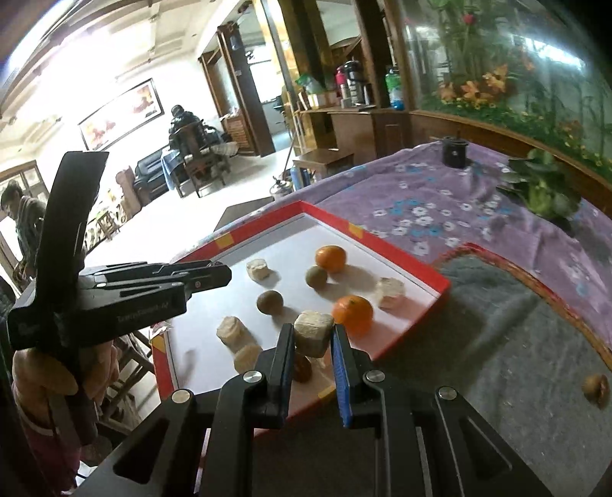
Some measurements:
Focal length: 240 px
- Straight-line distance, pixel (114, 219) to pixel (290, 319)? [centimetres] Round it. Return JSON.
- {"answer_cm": 459}
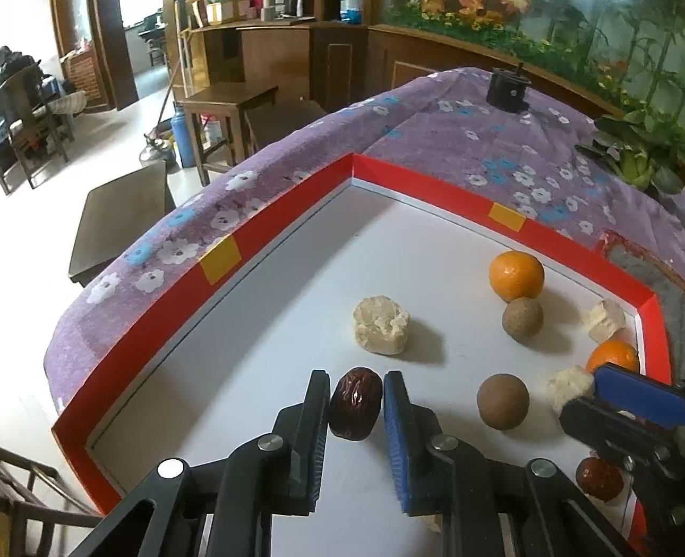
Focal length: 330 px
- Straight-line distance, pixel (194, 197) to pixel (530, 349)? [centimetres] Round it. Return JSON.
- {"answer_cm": 25}
